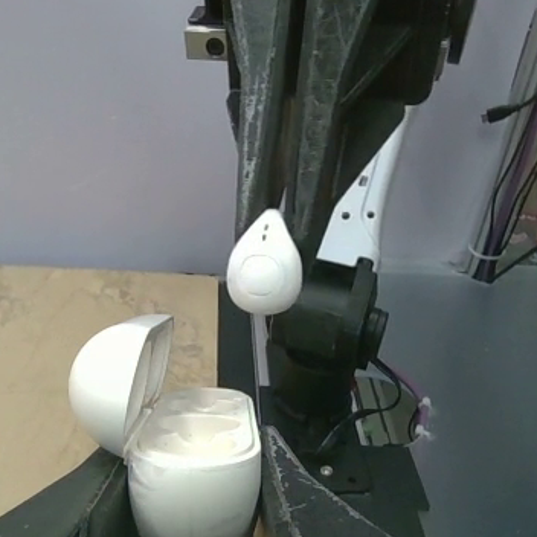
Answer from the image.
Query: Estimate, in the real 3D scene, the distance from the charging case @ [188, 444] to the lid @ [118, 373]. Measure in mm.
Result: The distance from the charging case @ [188, 444] to the lid @ [118, 373] is 18 mm.
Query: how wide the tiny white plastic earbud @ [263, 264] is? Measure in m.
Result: The real-world width of the tiny white plastic earbud @ [263, 264] is close to 0.015 m.
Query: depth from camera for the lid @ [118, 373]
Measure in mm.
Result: Looking through the camera, the lid @ [118, 373] is about 109 mm away.
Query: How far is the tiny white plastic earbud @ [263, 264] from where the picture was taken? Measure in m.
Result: The z-distance from the camera to the tiny white plastic earbud @ [263, 264] is 0.122 m.
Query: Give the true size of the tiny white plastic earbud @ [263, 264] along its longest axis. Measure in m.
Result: The overall length of the tiny white plastic earbud @ [263, 264] works out to 0.022 m.
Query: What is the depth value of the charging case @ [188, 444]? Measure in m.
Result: The camera is separated from the charging case @ [188, 444] by 0.108 m.
